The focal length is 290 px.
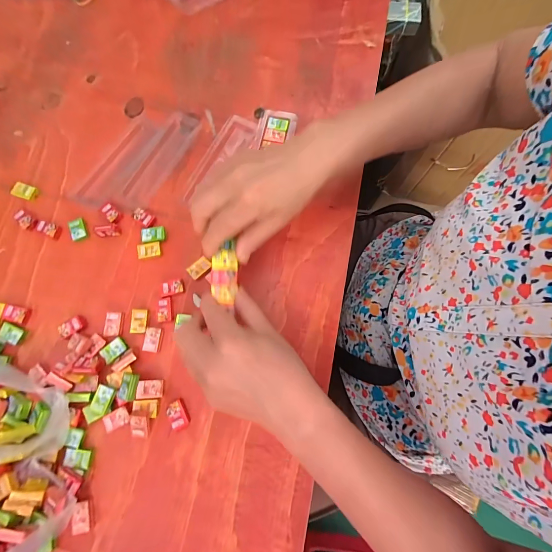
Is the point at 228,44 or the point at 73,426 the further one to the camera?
the point at 228,44

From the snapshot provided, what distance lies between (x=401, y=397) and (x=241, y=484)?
191 millimetres

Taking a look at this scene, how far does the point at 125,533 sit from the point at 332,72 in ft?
1.869

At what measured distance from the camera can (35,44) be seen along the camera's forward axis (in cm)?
41.2

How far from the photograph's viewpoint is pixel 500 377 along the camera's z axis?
191mm

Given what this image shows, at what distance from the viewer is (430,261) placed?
0.877ft

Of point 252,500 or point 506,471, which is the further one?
point 252,500

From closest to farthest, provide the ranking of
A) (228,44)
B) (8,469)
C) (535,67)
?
(535,67) → (8,469) → (228,44)

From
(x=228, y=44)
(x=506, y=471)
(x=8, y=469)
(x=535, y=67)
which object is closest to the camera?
(x=506, y=471)

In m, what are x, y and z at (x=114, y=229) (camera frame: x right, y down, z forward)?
(-0.184, -0.053, 0.337)

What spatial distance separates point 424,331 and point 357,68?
354mm

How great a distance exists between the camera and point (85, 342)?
30.2cm

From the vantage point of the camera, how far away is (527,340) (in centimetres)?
18.3

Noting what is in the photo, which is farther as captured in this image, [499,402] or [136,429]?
[136,429]

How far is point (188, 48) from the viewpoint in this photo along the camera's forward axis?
0.406m

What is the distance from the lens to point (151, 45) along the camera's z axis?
415mm

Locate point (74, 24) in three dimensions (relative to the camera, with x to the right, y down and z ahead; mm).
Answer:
(-288, -360, 421)

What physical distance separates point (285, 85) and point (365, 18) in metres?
0.154

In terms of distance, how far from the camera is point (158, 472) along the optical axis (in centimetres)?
28.8

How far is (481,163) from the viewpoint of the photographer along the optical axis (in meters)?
0.554

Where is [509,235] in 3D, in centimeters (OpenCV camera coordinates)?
(16.3, -2.8, 20.5)

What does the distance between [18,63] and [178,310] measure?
422 millimetres

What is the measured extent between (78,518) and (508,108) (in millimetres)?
555
